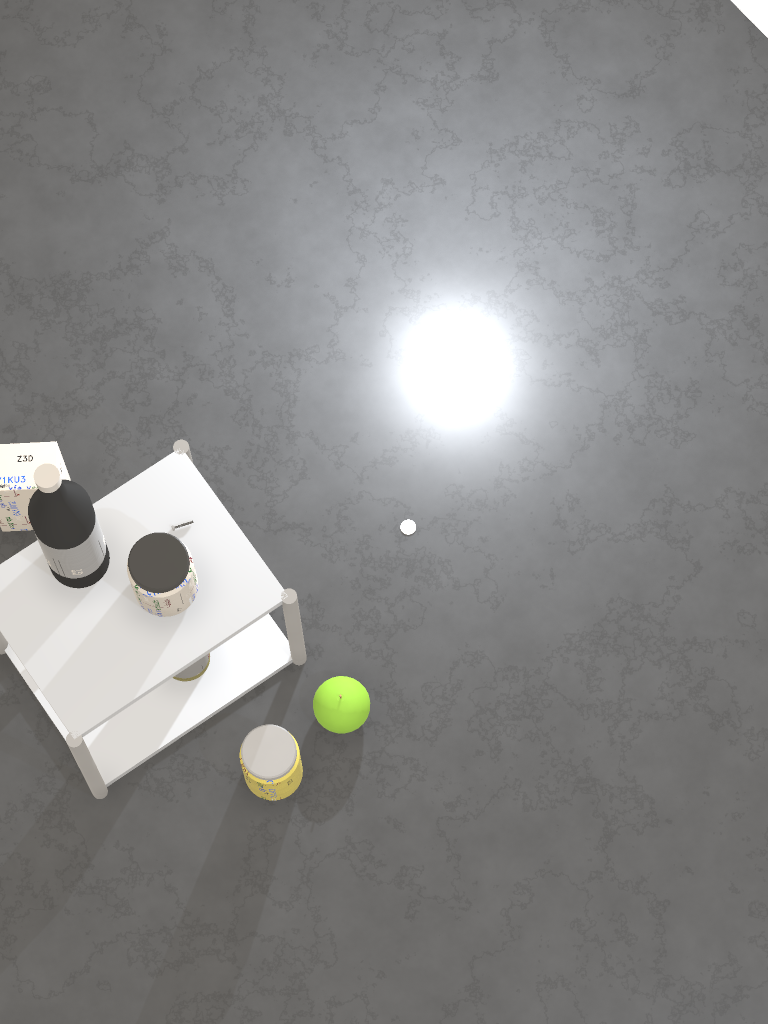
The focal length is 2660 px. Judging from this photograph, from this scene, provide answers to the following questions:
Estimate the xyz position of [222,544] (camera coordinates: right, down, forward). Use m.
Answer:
(-0.202, 0.041, 3.328)

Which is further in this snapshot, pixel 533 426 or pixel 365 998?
pixel 533 426

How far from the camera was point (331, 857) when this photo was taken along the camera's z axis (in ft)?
11.38

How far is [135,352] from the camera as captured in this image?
3712 mm

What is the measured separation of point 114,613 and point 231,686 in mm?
288

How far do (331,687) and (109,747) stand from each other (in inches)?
12.04

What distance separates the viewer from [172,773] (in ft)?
11.51

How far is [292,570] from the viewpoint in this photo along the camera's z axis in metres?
3.60

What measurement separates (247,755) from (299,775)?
0.10 meters

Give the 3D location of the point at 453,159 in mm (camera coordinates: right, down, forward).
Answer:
(99, -503, 3804)

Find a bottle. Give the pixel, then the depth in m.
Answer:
(67, 529), 3.126 m

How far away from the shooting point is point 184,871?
11.369 ft

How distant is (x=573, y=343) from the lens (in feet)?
12.16

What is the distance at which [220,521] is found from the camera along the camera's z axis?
3.34 m

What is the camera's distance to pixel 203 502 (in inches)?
131.77

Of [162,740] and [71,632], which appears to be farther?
[162,740]

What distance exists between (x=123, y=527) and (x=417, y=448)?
502mm
